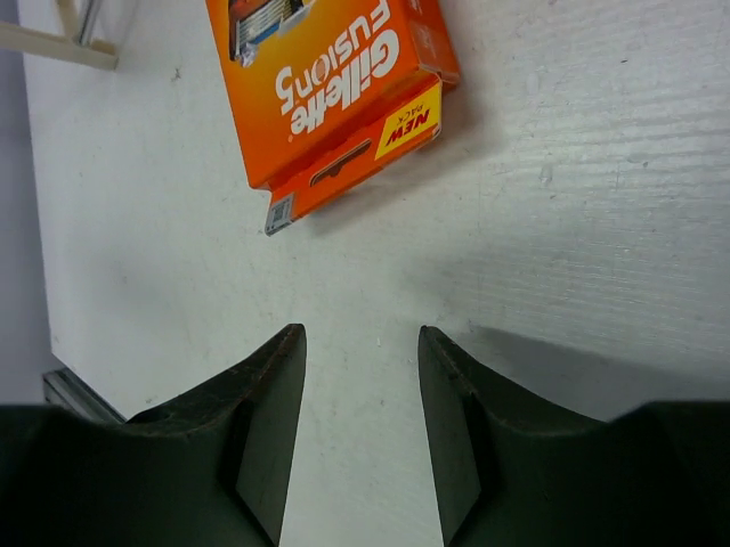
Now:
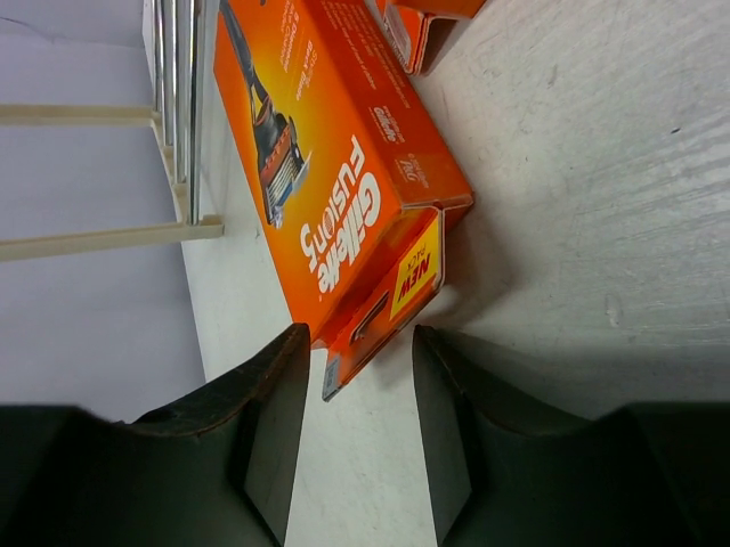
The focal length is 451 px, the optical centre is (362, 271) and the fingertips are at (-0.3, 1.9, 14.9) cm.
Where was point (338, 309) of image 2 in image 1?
[309, 151]
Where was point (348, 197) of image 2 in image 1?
[356, 48]
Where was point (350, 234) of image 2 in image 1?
[350, 82]
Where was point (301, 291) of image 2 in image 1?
[263, 131]
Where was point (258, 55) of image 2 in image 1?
out of view
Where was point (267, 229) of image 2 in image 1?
[228, 65]
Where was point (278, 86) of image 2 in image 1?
out of view
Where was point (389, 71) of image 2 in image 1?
out of view
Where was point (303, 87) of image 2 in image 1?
out of view
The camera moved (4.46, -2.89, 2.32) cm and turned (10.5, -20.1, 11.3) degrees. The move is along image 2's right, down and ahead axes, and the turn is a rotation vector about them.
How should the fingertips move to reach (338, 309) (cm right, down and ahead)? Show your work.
Same point in image 1: (309, 151)
Lens distortion: small
Corrected for the turn = (309, 151) rotated by (-10.5, 20.1, -11.3) degrees = (454, 232)
Shift in x = 454 − 338 = 116 px
Pixels from centre = 454 − 362 = 92 px
Depth = (focal length × move right − pixels from centre × move ahead) / shift = (451 × 4.46 − 92 × 2.32) / 116 = (2011.46 − 213.44) / 116 = 1798.02 / 116 = 15.5 cm
Right of the camera = (x − centre x) × depth / focal length = (338 − 362) × 15.5 / 451 = -0.8 cm
Down from the camera = (y − centre y) × depth / focal length = (309 − 271) × 15.5 / 451 = 1.3 cm
From the fingertips = (right, down, depth) − fingertips = (-0.8, 1.3, 15.5) − (-0.3, 1.9, 14.9) = (-0.5, -0.6, 0.6) cm
Between the fingers? maybe
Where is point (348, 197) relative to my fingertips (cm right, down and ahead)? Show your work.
Same point in image 1: (356, 48)
Lens distortion: small
Corrected for the turn = (356, 48) rotated by (-10.5, 20.1, -11.3) degrees = (478, 127)
Shift in x = 478 − 348 = 130 px
Pixels from centre = 478 − 362 = 116 px
Depth = (focal length × move right − pixels from centre × move ahead) / shift = (451 × 4.46 − 116 × 2.32) / 130 = (2011.46 − 269.12) / 130 = 1742.34 / 130 = 13.4 cm
Right of the camera = (x − centre x) × depth / focal length = (348 − 362) × 13.4 / 451 = -0.4 cm
Down from the camera = (y − centre y) × depth / focal length = (197 − 271) × 13.4 / 451 = -2.2 cm
From the fingertips = (right, down, depth) − fingertips = (-0.4, -2.2, 13.4) − (-0.3, 1.9, 14.9) = (-0.1, -4.1, -1.5) cm
Between the fingers? no
